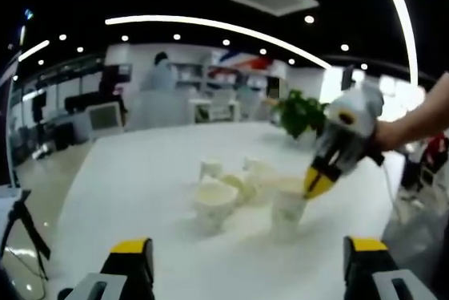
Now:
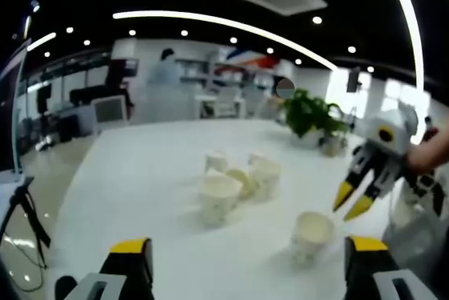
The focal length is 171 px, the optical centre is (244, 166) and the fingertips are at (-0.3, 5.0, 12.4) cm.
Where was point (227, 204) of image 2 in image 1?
[223, 211]
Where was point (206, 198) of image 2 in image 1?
[201, 206]
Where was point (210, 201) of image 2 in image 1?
[205, 210]
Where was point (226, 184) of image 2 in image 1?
[221, 191]
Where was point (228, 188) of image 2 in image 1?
[224, 195]
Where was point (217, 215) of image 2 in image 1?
[212, 223]
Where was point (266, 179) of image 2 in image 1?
[263, 183]
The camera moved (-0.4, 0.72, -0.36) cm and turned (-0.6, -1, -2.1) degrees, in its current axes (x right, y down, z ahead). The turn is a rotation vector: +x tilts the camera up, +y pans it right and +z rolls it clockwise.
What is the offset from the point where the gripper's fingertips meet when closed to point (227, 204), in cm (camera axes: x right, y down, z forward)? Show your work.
In image 1: (223, 211)
Lens distortion: small
With the camera's turn undone = (223, 211) rotated by (0.6, 1, 2.1) degrees = (224, 208)
Parallax in y = 208 - 204 = 4 px, too small to triangulate
Depth ~ 29.8 cm
Right of the camera = (x - centre x) * depth / focal length = (227 - 244) * 29.8 / 171 = -3.0 cm
Down from the camera = (y - centre y) * depth / focal length = (204 - 166) * 29.8 / 171 = 6.6 cm
Offset = (right, down, depth) - fingertips = (-3.0, 6.6, 29.8) - (-0.3, 5.0, 12.4) = (-2.7, 1.6, 17.4) cm
Would the fingertips close on that exact spot? no
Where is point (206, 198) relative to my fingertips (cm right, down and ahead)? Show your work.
In image 1: (201, 206)
Lens distortion: small
With the camera's turn undone = (201, 206) rotated by (0.6, 1, 2.1) degrees = (203, 202)
Parallax in y = 202 - 198 = 4 px, too small to triangulate
Depth ~ 28.4 cm
Right of the camera = (x - centre x) * depth / focal length = (206 - 244) * 28.4 / 171 = -6.3 cm
Down from the camera = (y - centre y) * depth / focal length = (198 - 166) * 28.4 / 171 = 5.3 cm
Offset = (right, down, depth) - fingertips = (-6.3, 5.3, 28.4) - (-0.3, 5.0, 12.4) = (-6.0, 0.3, 16.0) cm
Would the fingertips close on that exact spot? no
